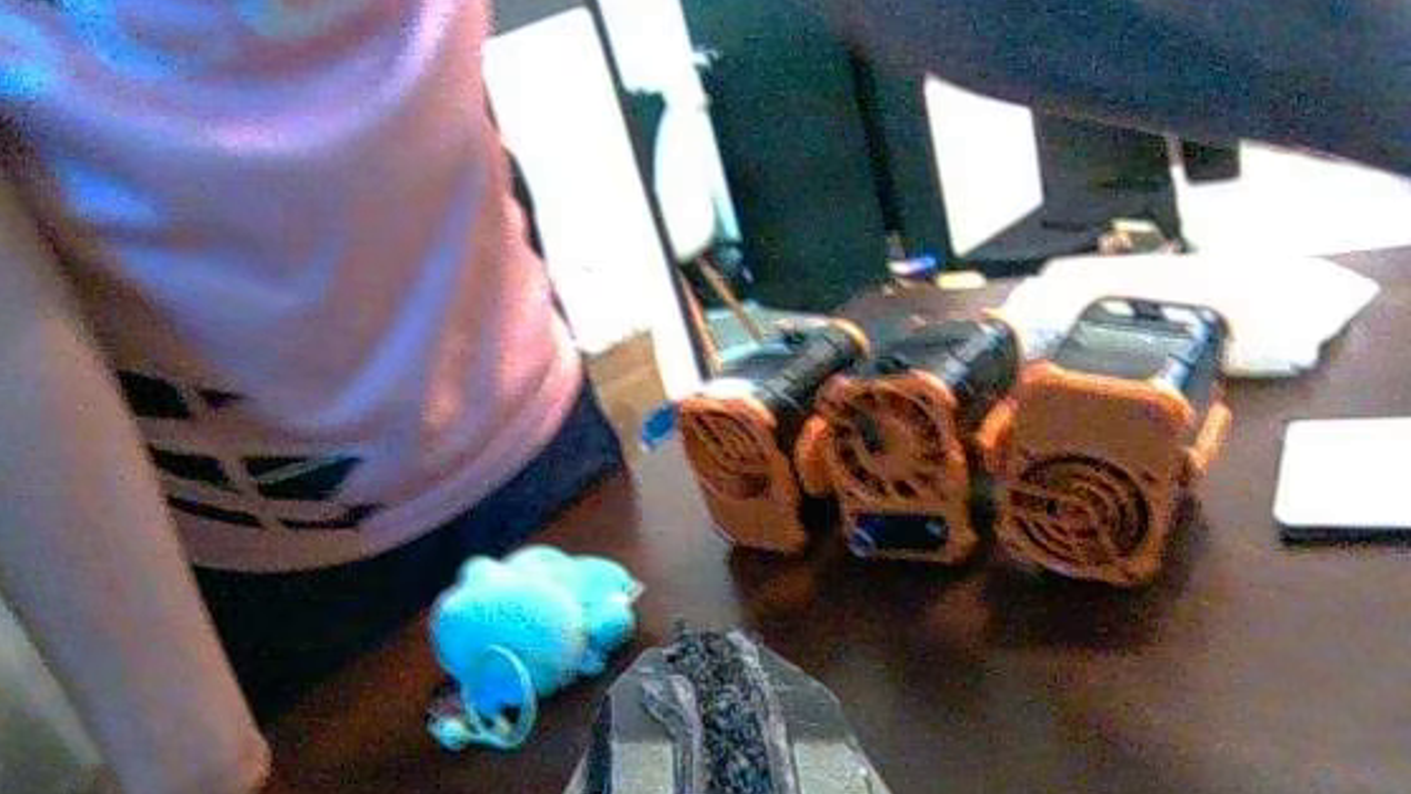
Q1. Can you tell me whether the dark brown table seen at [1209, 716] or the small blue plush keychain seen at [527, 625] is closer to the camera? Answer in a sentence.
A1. Between the small blue plush keychain seen at [527, 625] and the dark brown table seen at [1209, 716], the nearer to the camera turns out to be the dark brown table.

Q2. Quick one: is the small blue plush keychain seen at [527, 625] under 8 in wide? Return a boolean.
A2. true

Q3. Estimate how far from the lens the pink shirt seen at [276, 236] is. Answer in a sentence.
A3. In this image, the depth of the pink shirt seen at [276, 236] is roughly 44.2 cm.

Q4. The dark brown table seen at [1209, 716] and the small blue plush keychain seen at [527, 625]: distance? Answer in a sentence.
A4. Measured point to point, the dark brown table seen at [1209, 716] and the small blue plush keychain seen at [527, 625] are 26.2 cm apart.

